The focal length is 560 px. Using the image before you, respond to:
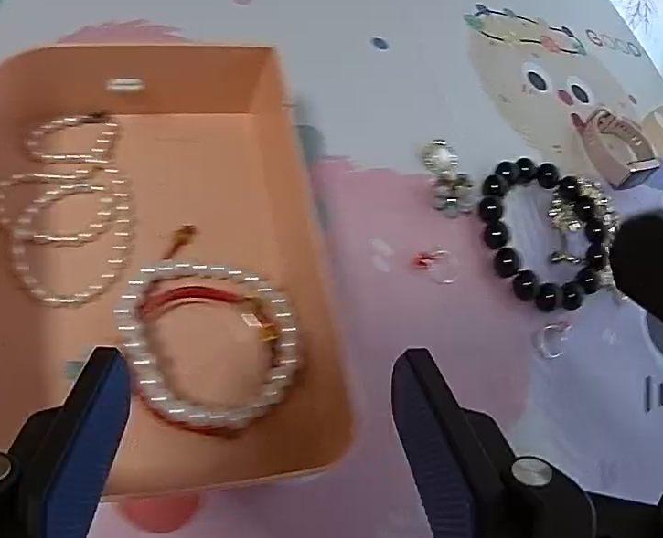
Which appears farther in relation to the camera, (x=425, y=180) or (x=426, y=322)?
(x=425, y=180)

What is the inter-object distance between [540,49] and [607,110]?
7.8 cm

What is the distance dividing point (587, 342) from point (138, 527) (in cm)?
24.5

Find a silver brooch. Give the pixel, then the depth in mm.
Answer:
(444, 170), 306 mm

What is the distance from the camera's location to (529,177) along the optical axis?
0.32m

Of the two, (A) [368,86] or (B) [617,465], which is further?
(A) [368,86]

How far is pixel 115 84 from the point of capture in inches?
8.91

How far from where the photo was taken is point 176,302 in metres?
0.22

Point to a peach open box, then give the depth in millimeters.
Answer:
(311, 276), 210 millimeters

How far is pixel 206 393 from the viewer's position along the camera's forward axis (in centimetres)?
21.4

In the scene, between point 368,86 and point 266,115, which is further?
point 368,86

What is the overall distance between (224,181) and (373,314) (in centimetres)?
9.2

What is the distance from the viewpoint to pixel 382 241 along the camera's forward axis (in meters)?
0.27

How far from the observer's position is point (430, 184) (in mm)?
299

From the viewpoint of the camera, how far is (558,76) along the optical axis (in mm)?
394

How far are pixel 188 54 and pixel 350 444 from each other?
0.17 m

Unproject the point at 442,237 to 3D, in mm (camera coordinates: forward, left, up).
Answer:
(287, -57, 16)

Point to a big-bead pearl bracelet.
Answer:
[212, 348]

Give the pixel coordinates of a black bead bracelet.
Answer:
(527, 229)

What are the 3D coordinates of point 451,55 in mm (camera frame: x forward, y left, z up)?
(357, -84, 142)

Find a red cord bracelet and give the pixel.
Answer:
(192, 293)

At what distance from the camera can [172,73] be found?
0.23m

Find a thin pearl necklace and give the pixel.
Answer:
(66, 212)
